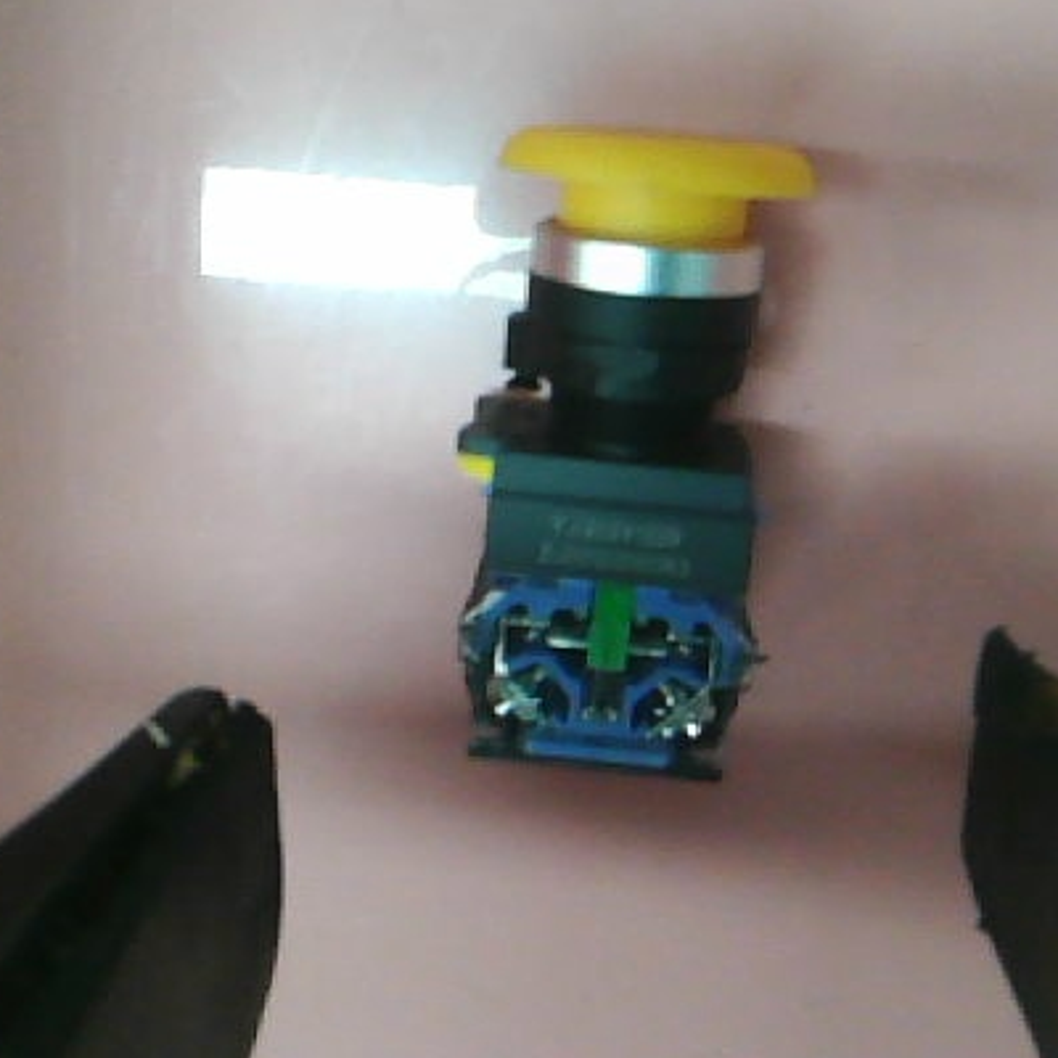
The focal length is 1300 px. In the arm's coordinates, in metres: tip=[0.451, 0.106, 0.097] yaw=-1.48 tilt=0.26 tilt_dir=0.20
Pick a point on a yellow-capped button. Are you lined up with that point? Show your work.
Yellow-capped button: pixel (638, 186)
Where the gripper would land: (626, 649)
Offset right in the picture ≈ 0.003 m
Offset up in the picture ≈ 0.055 m
Picture right, in the arm's axes = (cos(yaw), sin(yaw)) = (cos(-1.48), sin(-1.48)) = (0.091, -0.996)
Picture up, in the arm's axes = (-sin(yaw), cos(yaw)) = (0.996, 0.091)
Move = offset right * picture right + offset up * picture up = 0.003 * (0.091, -0.996) + 0.055 * (0.996, 0.091) = (0.055, 0.002) m
Target = tip + move = (0.451, 0.106) + (0.055, 0.002) = (0.506, 0.108) m
Length of the move = sqrt(0.055^2 + 0.002^2) = 0.055 m
Lined up (within 0.02 m)? 0.055 >= 0.02, so no
